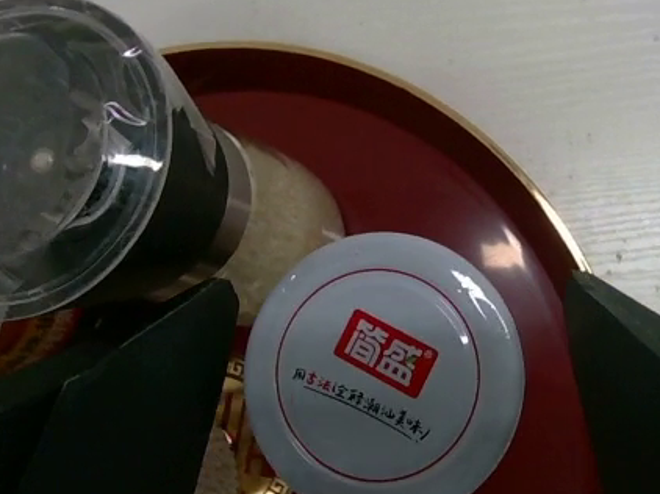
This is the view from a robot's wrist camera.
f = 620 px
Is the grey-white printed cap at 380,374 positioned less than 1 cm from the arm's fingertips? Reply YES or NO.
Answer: NO
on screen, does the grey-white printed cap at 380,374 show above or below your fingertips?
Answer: below
